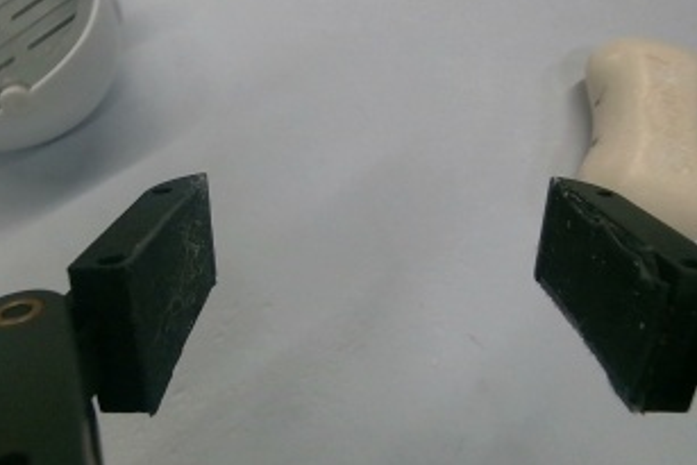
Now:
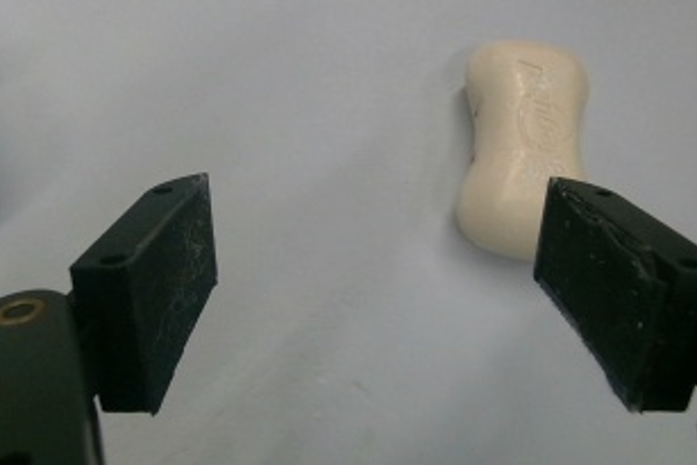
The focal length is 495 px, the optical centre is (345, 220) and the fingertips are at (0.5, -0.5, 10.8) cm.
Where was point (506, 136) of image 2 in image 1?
[633, 121]
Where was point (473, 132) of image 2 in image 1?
[592, 120]
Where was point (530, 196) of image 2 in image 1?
[657, 175]
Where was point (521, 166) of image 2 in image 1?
[648, 148]
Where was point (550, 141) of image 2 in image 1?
[676, 129]
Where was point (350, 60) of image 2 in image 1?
[475, 46]
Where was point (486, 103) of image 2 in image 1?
[611, 91]
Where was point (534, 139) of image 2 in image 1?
[661, 125]
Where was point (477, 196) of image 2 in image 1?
[600, 173]
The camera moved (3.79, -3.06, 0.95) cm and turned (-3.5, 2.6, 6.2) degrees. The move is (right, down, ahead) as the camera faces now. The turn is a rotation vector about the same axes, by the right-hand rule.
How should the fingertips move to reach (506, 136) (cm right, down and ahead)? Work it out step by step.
Match in image 1: (633, 121)
Lens distortion: small
Corrected for the turn = (633, 121) rotated by (3.5, -2.6, -6.2) degrees = (594, 63)
Shift in x = 594 - 506 = 88 px
Pixels from centre = 594 - 345 = 249 px
Depth = (focal length · move right - pixels from centre · move ahead) / shift = (495 · 3.79 - 249 · 0.95) / 88 = (1876.05 - 236.55) / 88 = 1639.5 / 88 = 18.6 cm
Right of the camera = (x - centre x) · depth / focal length = (506 - 345) · 18.6 / 495 = 6.0 cm
Down from the camera = (y - centre y) · depth / focal length = (136 - 220) · 18.6 / 495 = -3.2 cm
From the fingertips = (right, down, depth) - fingertips = (6.0, -3.2, 18.6) - (0.5, -0.5, 10.8) = (5.5, -2.7, 7.8) cm
Between the fingers? no
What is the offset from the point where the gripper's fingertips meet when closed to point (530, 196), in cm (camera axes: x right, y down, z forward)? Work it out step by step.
Match in image 1: (657, 175)
Lens distortion: small
Corrected for the turn = (657, 175) rotated by (3.5, -2.6, -6.2) degrees = (621, 114)
Shift in x = 621 - 530 = 91 px
Pixels from centre = 621 - 345 = 276 px
Depth = (focal length · move right - pixels from centre · move ahead) / shift = (495 · 3.79 - 276 · 0.95) / 91 = (1876.05 - 262.2) / 91 = 1613.85 / 91 = 17.7 cm
Right of the camera = (x - centre x) · depth / focal length = (530 - 345) · 17.7 / 495 = 6.6 cm
Down from the camera = (y - centre y) · depth / focal length = (196 - 220) · 17.7 / 495 = -0.9 cm
From the fingertips = (right, down, depth) - fingertips = (6.6, -0.9, 17.7) - (0.5, -0.5, 10.8) = (6.1, -0.4, 6.9) cm
Between the fingers? no
